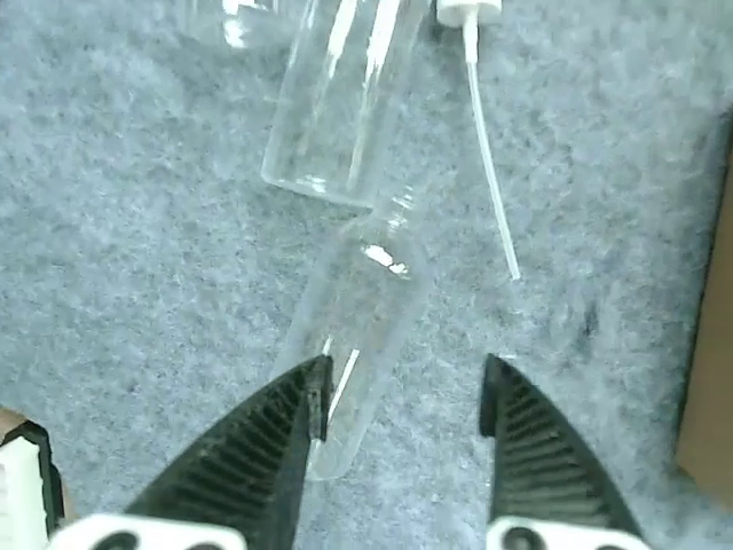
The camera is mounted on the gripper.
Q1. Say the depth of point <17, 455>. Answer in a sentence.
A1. The z-distance from the camera to point <17, 455> is 21.6 centimeters.

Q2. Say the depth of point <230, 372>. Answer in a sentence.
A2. The z-distance from the camera to point <230, 372> is 21.8 centimeters.

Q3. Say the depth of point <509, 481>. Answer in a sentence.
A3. The z-distance from the camera to point <509, 481> is 9.1 centimeters.

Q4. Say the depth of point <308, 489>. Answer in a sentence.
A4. The z-distance from the camera to point <308, 489> is 22.5 centimeters.

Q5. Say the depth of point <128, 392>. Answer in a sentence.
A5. The z-distance from the camera to point <128, 392> is 22.0 centimeters.

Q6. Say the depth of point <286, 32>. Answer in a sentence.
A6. The z-distance from the camera to point <286, 32> is 19.9 centimeters.

